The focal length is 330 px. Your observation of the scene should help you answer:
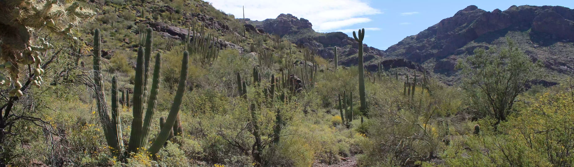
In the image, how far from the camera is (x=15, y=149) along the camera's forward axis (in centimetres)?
544

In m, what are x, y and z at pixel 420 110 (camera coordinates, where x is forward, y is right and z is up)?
(11.84, 4.84, -0.99)

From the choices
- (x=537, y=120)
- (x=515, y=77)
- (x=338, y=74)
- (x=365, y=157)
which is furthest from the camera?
(x=338, y=74)

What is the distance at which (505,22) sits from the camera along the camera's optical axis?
68750mm

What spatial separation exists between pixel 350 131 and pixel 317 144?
464 centimetres

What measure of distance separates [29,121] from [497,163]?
805 cm

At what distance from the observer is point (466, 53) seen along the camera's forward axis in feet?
202

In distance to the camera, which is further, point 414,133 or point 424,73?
point 424,73

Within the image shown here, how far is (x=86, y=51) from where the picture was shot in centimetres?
435

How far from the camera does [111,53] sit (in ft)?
71.3

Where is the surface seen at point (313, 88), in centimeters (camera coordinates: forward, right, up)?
(2206, 179, -36)

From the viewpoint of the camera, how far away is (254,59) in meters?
28.4

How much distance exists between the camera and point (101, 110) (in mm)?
5234

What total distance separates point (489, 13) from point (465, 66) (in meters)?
68.4

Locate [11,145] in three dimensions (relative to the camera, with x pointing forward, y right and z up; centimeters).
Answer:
(537, -454, -102)

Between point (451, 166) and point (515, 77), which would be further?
point (515, 77)

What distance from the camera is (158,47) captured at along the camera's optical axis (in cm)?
2625

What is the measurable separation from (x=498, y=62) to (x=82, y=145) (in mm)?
17009

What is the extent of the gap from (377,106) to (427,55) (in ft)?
229

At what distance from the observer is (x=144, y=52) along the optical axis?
24.9 feet

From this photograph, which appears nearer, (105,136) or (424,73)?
(105,136)

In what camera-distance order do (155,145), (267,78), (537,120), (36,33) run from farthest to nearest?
(267,78)
(155,145)
(537,120)
(36,33)

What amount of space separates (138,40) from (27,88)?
24378 mm
